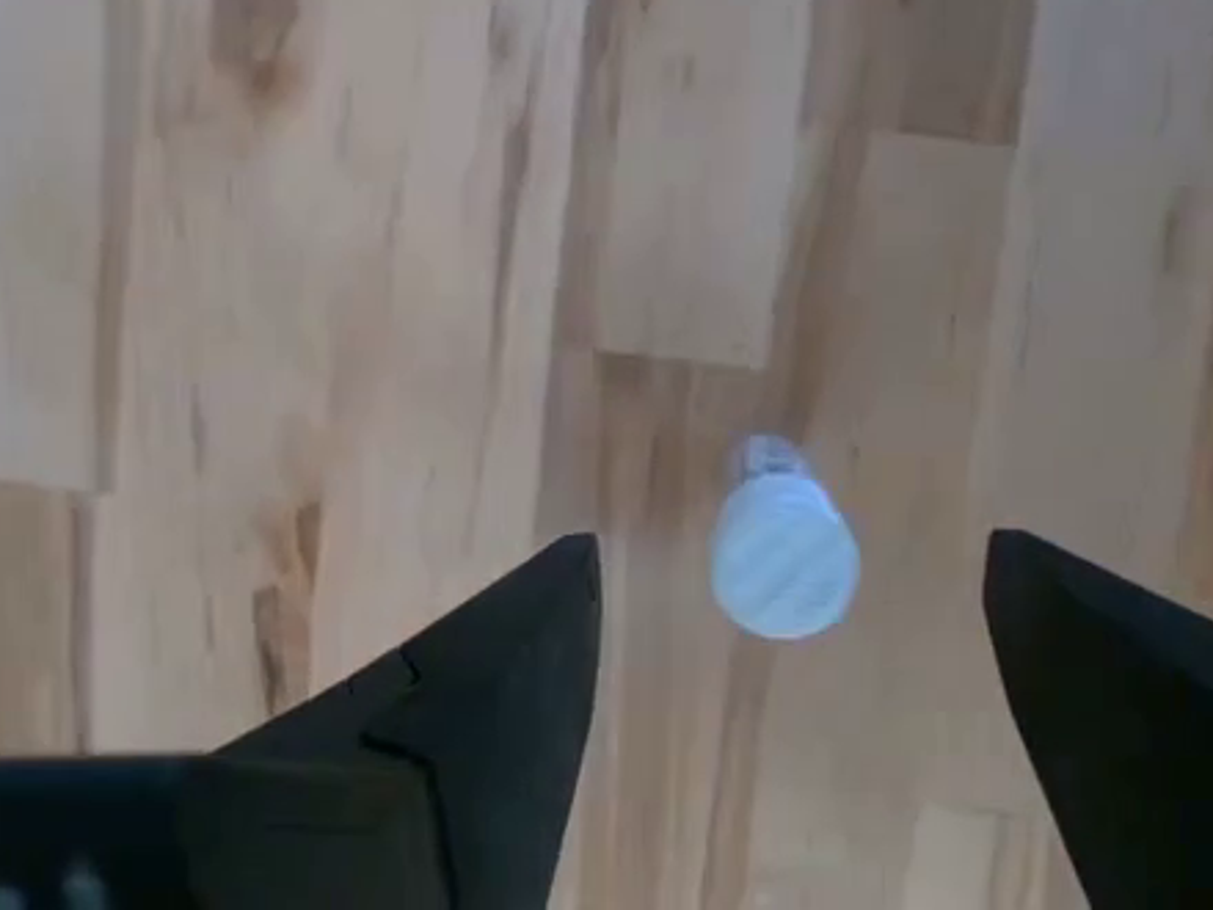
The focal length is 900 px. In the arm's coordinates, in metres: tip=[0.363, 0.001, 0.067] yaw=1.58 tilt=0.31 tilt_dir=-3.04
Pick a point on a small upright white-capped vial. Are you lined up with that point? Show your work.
Small upright white-capped vial: pixel (784, 558)
Where the gripper would land: (810, 564)
Gap right in the image ≈ -0.004 m
Gap up in the image ≈ 0.003 m
Image right, in the arm's axes = (cos(yaw), sin(yaw)) = (cos(1.58), sin(1.58)) = (-0.009, 1.000)
Image up, in the arm's axes = (-sin(yaw), cos(yaw)) = (-1.000, -0.009)
Move = gap right * image right + gap up * image up = -0.004 * (-0.009, 1.000) + 0.003 * (-1.000, -0.009) = (-0.003, -0.004) m
New position = tip + move = (0.363, 0.001) + (-0.003, -0.004) = (0.360, -0.003) m
Distance to move = sqrt((-0.003)^2 + (-0.004)^2) = 0.005 m
Lined up (within 0.02 m)? 0.005 < 0.02, so yes
